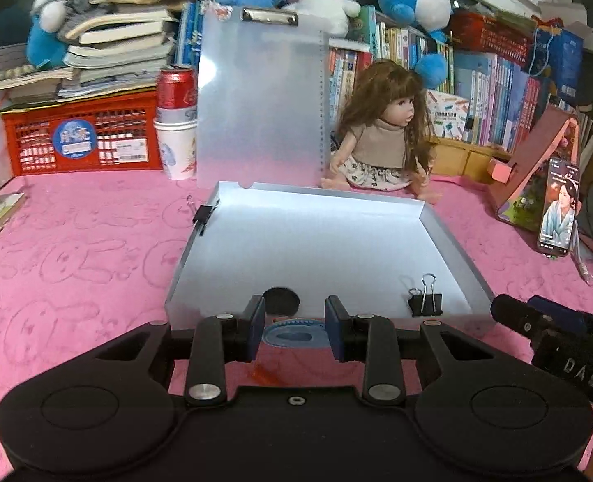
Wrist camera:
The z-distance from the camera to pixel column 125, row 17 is 33.4 cm.
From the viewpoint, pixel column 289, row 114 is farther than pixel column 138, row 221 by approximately 12.3 cm.
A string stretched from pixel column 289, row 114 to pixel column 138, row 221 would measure 29.5 cm.
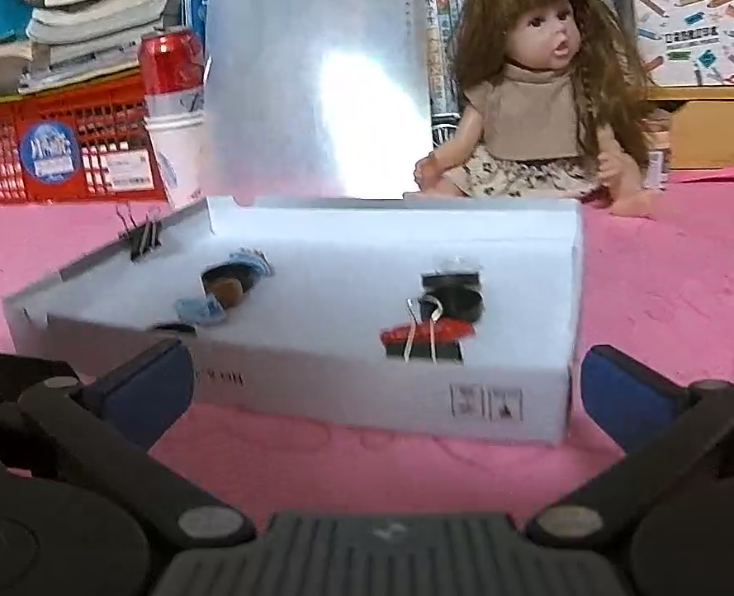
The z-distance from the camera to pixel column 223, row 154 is 57.4 cm.
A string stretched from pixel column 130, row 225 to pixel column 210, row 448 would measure 39.6 cm.
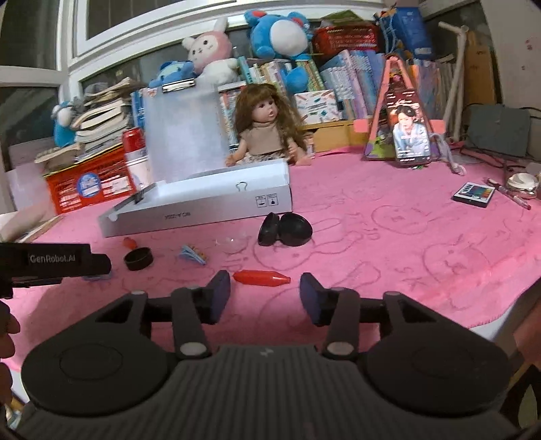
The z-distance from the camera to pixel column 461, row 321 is 11.0 cm.
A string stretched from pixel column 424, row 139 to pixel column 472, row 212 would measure 25.6 cm.
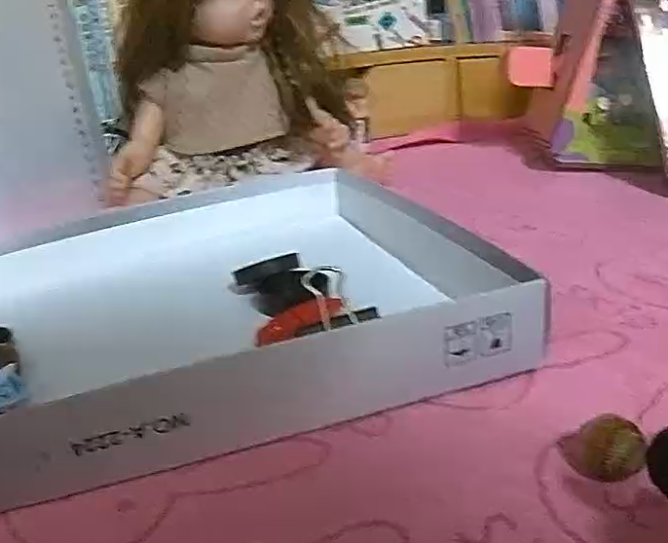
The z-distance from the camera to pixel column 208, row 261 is 40.2 cm.
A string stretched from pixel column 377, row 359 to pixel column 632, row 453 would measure 8.8 cm.
